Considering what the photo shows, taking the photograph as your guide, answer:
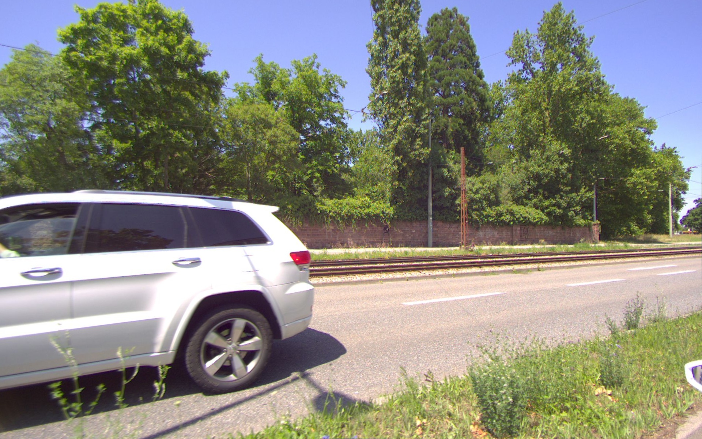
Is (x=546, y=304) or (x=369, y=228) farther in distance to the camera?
(x=369, y=228)

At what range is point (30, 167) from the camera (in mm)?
18015

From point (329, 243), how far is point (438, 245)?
25005 millimetres

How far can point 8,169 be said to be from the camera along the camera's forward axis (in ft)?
55.9

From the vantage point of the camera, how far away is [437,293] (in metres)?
8.79

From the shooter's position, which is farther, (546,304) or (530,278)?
(530,278)

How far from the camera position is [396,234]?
28.2 meters

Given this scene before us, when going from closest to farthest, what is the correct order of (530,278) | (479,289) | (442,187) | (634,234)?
(479,289), (530,278), (442,187), (634,234)

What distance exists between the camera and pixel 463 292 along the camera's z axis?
8.77 metres

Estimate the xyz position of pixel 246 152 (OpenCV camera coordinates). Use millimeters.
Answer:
(-6420, -4031, 21659)

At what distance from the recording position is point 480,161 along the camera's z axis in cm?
4180

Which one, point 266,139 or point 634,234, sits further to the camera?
point 634,234

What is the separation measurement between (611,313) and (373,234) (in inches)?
819

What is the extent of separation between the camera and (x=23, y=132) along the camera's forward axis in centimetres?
1871

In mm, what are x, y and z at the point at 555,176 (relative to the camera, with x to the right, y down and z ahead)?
(20706, -4538, 36926)

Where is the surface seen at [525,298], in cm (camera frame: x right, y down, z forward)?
(380, 163, 796)

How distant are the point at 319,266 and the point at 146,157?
74.3ft

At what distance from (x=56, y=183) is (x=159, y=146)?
16.3 feet

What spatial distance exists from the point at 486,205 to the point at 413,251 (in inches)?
560

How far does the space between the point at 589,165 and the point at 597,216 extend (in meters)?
9.13

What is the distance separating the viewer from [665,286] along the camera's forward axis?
9.67 m

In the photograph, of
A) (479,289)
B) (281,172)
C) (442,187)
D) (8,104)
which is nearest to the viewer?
(479,289)

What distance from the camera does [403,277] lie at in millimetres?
11608
